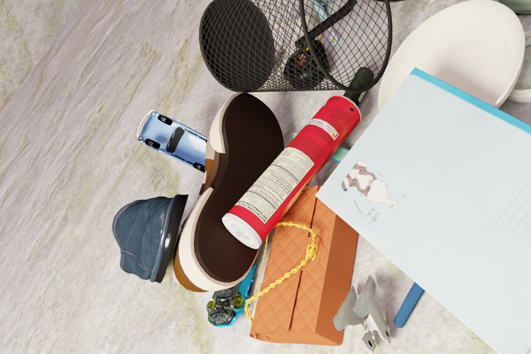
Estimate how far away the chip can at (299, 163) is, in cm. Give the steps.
Edges: (347, 98), (235, 238)
Actual span across the view ≈ 21.5 cm
Span in the image = √((347 − 235)² + (238 − 98)²) = 179 px
Focal length ≈ 490 px
Distance = focal length × actual span / span in the image = 490 × 21.5 / 179 = 58.9 cm
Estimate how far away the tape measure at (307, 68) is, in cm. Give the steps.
Edges: (300, 39), (300, 89)
Actual span across the view ≈ 7.7 cm
Span in the image = 89 − 39 = 50 px
Distance = focal length × actual span / span in the image = 490 × 7.7 / 50 = 75.5 cm
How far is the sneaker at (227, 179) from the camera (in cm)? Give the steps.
Edges: (252, 95), (197, 291)
Actual span across the view ≈ 27.3 cm
Span in the image = √((252 − 197)² + (291 − 95)²) = 204 px
Distance = focal length × actual span / span in the image = 490 × 27.3 / 204 = 65.6 cm
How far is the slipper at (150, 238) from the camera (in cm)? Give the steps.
Edges: (157, 196), (157, 282)
Actual span across the view ≈ 11.5 cm
Span in the image = 282 − 196 = 86 px
Distance = focal length × actual span / span in the image = 490 × 11.5 / 86 = 65.5 cm
